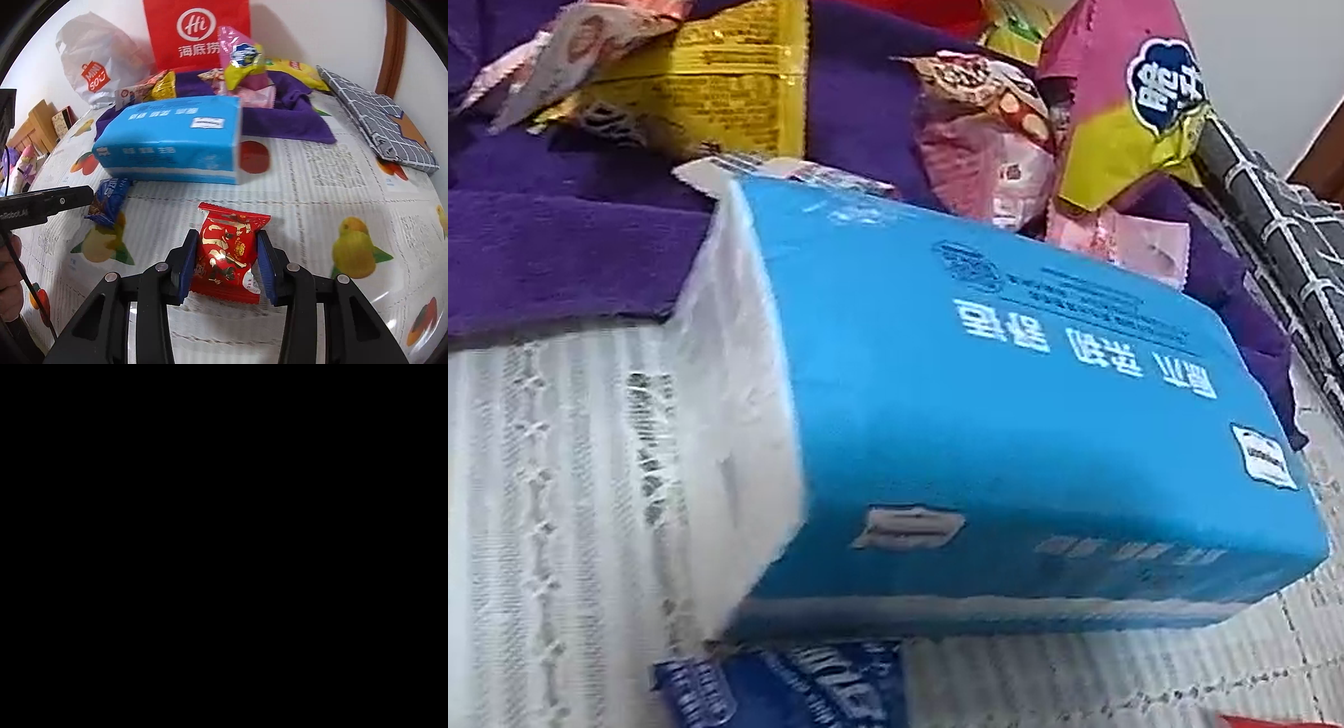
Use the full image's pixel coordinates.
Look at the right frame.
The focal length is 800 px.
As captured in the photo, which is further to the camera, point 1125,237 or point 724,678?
point 1125,237

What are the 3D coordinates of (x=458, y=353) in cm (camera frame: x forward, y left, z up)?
(17.0, 10.2, 0.7)

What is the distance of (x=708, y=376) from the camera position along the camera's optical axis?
165 millimetres

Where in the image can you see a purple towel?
(454, 241)

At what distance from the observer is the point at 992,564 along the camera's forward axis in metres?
0.144

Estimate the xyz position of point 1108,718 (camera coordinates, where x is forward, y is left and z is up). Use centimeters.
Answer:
(18.4, -5.8, -8.5)

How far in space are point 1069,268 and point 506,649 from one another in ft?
0.502

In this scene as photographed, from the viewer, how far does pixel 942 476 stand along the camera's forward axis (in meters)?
0.129

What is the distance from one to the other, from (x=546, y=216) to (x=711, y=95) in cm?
8.8

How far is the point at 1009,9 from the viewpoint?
1.402ft

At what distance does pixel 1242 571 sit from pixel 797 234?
0.426 feet

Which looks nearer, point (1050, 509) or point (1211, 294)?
point (1050, 509)

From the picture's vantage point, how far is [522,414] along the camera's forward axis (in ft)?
0.546

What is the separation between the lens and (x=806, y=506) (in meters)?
0.116

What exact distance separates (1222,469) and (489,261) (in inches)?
6.73

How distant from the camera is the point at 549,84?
175 millimetres

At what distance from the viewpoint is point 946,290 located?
15.8 centimetres

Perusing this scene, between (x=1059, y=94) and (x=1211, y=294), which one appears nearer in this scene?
(x=1059, y=94)
